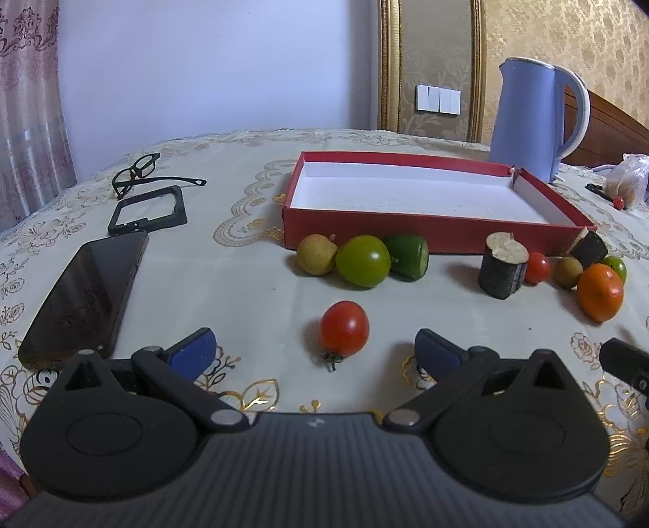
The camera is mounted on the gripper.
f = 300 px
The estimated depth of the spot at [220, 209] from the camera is 12 inches.
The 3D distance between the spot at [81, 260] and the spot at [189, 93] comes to 35 inches.
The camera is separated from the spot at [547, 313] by 6 inches.
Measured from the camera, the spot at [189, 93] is 34 inches away.
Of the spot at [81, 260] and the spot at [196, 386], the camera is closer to the spot at [196, 386].
